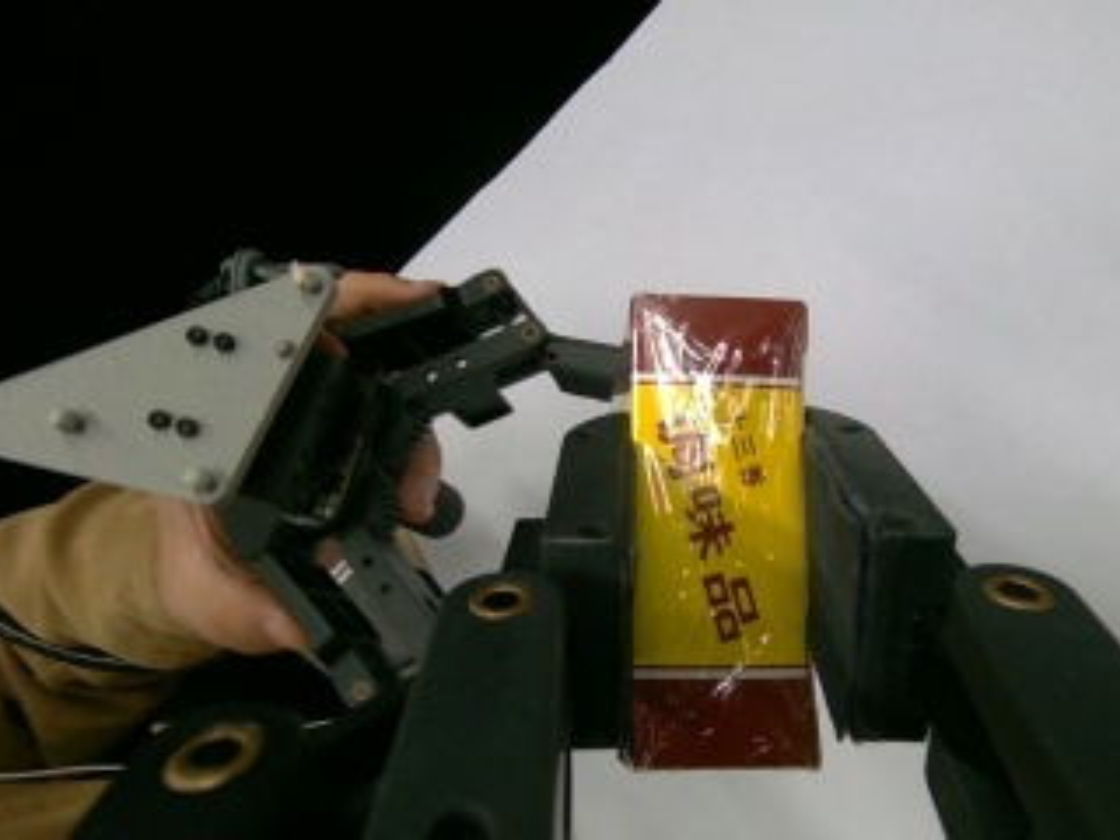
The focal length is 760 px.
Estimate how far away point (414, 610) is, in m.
0.21
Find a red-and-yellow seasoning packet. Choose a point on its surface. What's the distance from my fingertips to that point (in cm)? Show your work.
Where the fingertips would meet: pixel (706, 464), depth ≈ 11.2 cm
Red-and-yellow seasoning packet: pixel (722, 673), depth ≈ 9.3 cm
Ahead = object depth − fingertip depth = 9.3 − 11.2 = -1.9 cm
Right of the fingertips ≈ 0.0 cm
Down from the fingertips ≈ 2.4 cm
Straight-line distance = √(ahead² + right² + down²) = √((-1.9)² + 0.0² + 2.4²) = 3.1 cm
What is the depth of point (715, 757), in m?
0.09
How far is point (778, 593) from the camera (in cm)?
9.5
